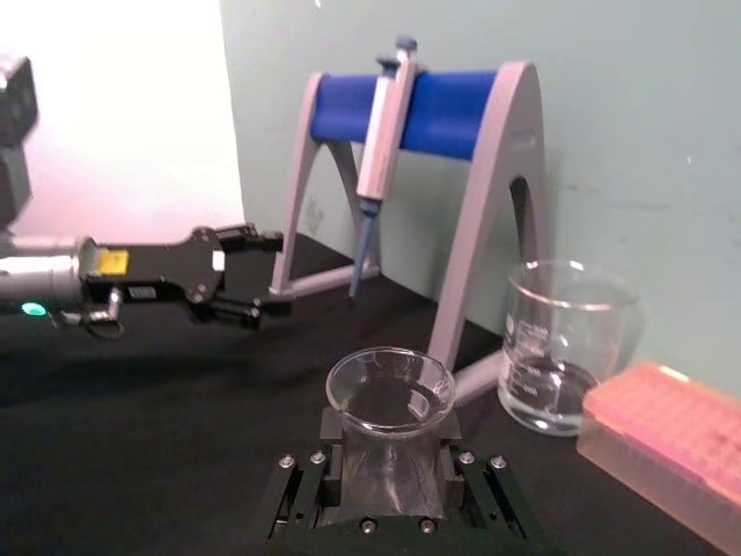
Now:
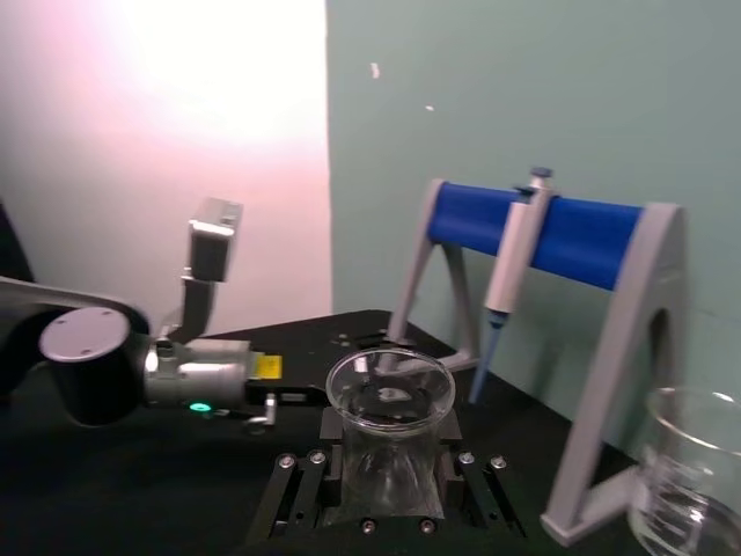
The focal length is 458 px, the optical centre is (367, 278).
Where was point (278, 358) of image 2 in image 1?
[125, 254]
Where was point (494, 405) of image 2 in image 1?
[389, 307]
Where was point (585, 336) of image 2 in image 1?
hidden
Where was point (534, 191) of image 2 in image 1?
[398, 64]
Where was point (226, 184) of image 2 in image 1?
[109, 102]
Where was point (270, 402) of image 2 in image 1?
[114, 297]
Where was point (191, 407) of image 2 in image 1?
[24, 309]
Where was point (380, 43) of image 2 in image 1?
out of view
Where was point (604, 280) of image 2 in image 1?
[466, 152]
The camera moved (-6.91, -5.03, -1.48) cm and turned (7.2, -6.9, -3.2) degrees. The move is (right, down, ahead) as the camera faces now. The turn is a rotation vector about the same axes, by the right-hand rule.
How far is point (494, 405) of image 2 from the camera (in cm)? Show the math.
Same point in image 1: (389, 307)
Lens distortion: small
Without the rotation = (389, 307) rotated by (-7.2, 6.9, 3.2) degrees = (442, 369)
Parallax in x = 442 - 494 = -52 px
Pixels from centre = 442 - 367 = 75 px
Depth = (focal length * move right - pixels from centre * move ahead) / parallax = (458 * (-6.91) - 75 * (-1.48)) / (-52) = (-3164.78 - (-111)) / (-52) = -3053.78 / (-52) = 58.7 cm
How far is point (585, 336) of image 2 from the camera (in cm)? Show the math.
Same point in image 1: hidden, so can't triangulate
Estimated depth ≈ 52.1 cm
